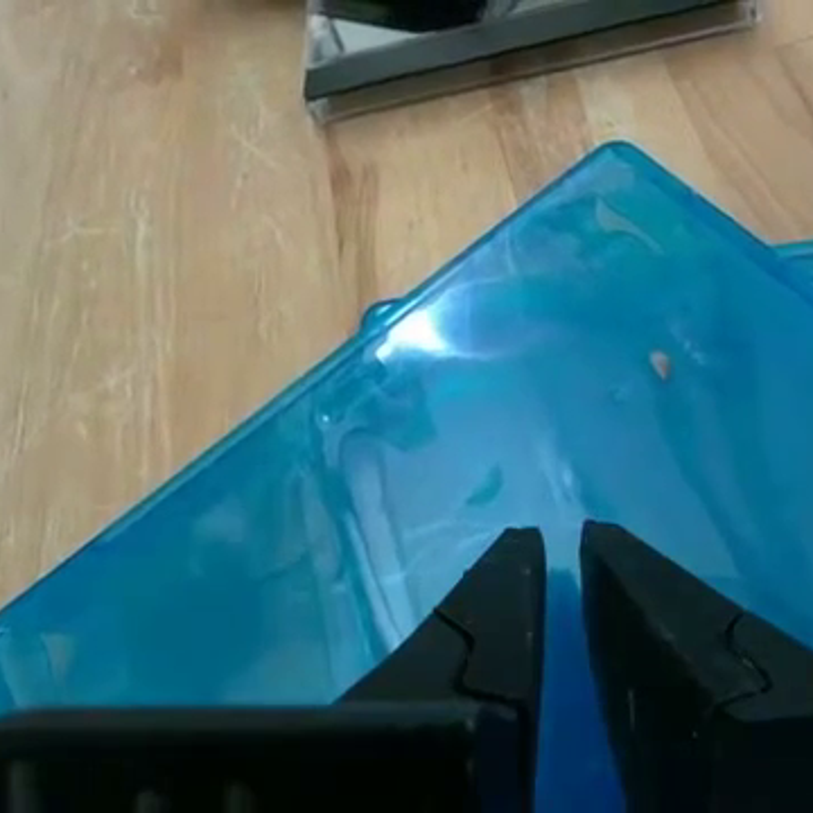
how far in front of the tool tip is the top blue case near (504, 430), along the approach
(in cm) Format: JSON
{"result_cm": 2.6}

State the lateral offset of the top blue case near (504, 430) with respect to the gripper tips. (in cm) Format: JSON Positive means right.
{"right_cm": -0.7}

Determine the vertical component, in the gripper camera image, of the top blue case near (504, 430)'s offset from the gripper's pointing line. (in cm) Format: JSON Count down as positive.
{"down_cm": -0.8}

